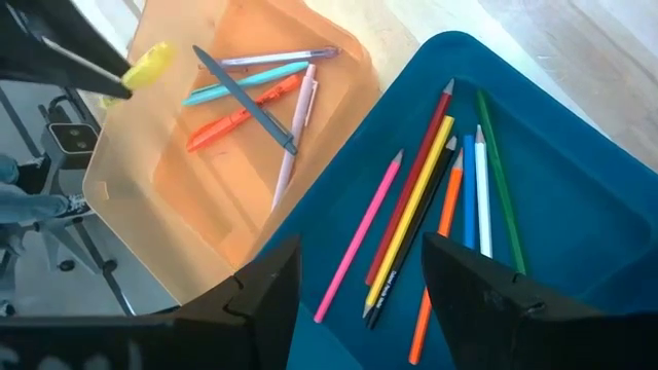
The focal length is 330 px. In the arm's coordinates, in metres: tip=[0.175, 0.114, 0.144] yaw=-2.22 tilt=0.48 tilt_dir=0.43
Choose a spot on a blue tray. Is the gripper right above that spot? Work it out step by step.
Blue tray: pixel (576, 267)
Going straight down, the gripper lands at: (429, 186)
Offset right in the image ≈ 0.097 m
Offset up in the image ≈ -0.050 m
Image right, in the arm's axes = (cos(yaw), sin(yaw)) = (cos(-2.22), sin(-2.22)) = (-0.605, -0.797)
Image up, in the arm's axes = (-sin(yaw), cos(yaw)) = (0.797, -0.605)
Move = offset right × image right + offset up × image up = 0.097 × (-0.605, -0.797) + (-0.050) × (0.797, -0.605) = (-0.099, -0.047) m
Target = tip + move = (0.175, 0.114) + (-0.099, -0.047) = (0.076, 0.067) m
Distance to move = √((-0.099)² + (-0.047)²) = 0.110 m
Lined up (within 0.02 m)? 0.110 ≥ 0.02, so no
